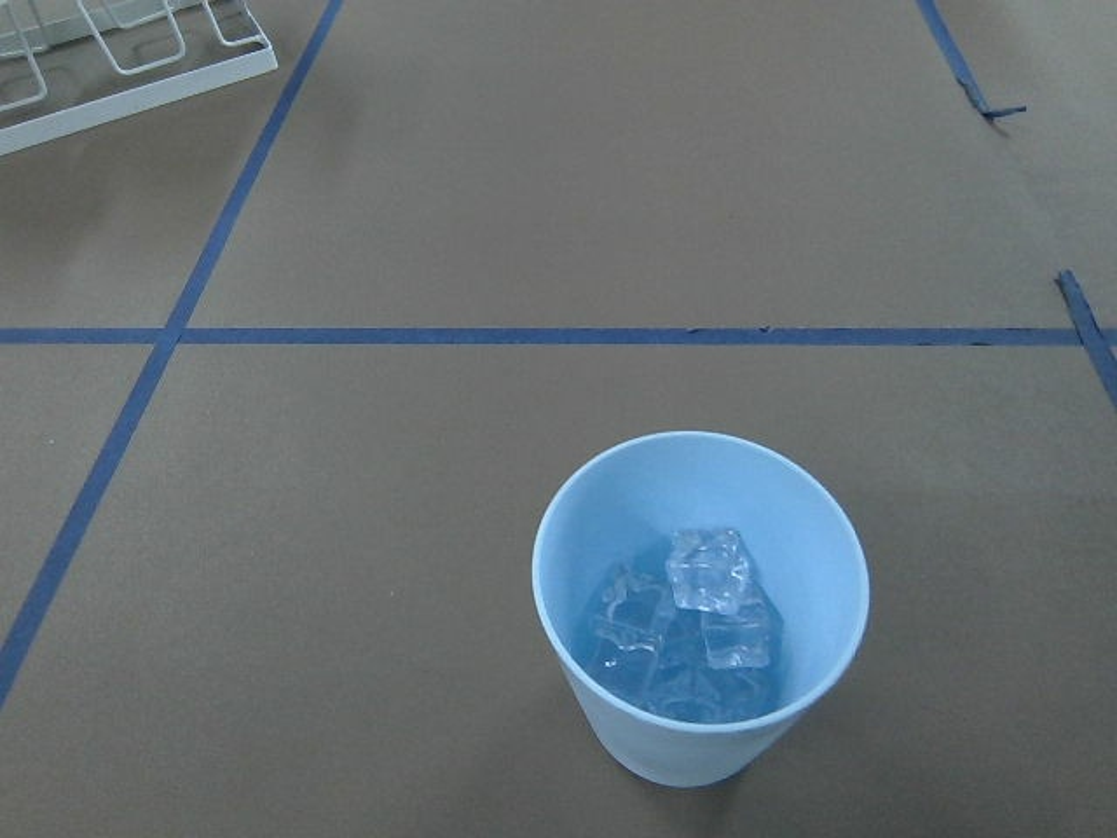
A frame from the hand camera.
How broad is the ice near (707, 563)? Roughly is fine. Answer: 23 millimetres
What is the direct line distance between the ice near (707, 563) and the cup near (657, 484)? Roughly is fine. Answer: 30 millimetres
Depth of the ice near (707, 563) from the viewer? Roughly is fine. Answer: 234 millimetres
